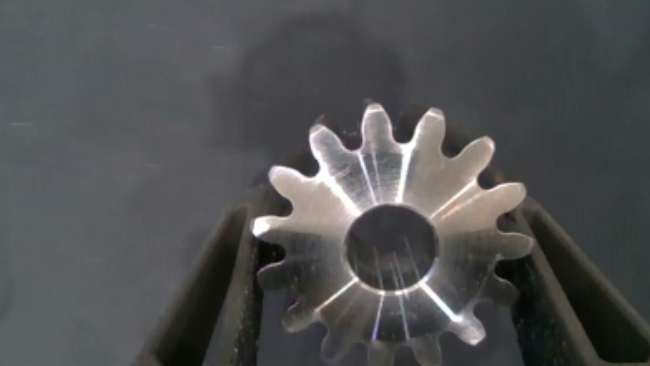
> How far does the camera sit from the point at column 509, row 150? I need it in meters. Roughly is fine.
0.18m.
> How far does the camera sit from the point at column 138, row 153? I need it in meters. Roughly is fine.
0.18m.
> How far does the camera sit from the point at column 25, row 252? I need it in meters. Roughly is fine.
0.18m.
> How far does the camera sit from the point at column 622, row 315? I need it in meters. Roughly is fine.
0.08m.
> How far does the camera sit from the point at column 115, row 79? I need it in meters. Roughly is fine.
0.17m.
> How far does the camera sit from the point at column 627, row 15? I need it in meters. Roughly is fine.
0.17m.
